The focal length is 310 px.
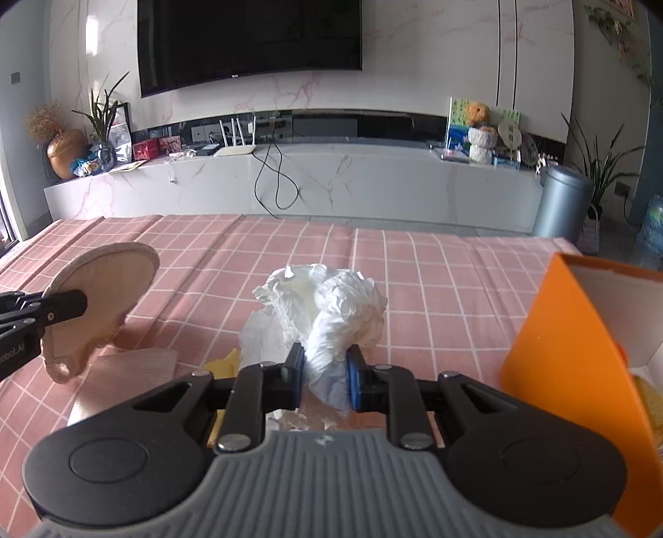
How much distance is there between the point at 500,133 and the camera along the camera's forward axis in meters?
1.245

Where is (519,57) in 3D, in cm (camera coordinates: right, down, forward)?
(99.1, -114.3, 105.3)

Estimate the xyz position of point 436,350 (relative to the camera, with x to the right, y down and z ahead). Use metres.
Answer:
(0.095, 0.062, 0.253)

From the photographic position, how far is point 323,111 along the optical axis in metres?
1.422

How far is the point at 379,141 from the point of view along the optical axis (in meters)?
1.483

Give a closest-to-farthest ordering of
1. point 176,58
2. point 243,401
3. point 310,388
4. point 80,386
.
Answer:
1. point 243,401
2. point 310,388
3. point 80,386
4. point 176,58

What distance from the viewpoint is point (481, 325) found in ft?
0.904

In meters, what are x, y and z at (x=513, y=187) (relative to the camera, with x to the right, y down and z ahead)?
(0.884, -0.435, 1.244)

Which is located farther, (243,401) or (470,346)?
(470,346)

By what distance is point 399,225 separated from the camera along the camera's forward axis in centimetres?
141.1

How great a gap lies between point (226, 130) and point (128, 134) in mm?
740

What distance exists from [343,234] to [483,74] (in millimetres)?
1436

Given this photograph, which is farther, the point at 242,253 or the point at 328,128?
the point at 328,128

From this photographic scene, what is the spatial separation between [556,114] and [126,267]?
6.339 feet

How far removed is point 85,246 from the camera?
1.426 ft

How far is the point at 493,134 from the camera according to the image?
1.206 metres

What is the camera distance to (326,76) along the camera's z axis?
1.309 meters

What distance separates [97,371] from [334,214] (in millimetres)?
1323

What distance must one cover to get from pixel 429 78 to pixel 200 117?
1.250 meters

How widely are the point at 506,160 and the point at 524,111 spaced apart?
1.143 feet

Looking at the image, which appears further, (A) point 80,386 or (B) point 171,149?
(B) point 171,149

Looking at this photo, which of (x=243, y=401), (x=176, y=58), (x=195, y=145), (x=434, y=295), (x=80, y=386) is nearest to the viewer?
(x=243, y=401)

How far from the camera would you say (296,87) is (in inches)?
53.57
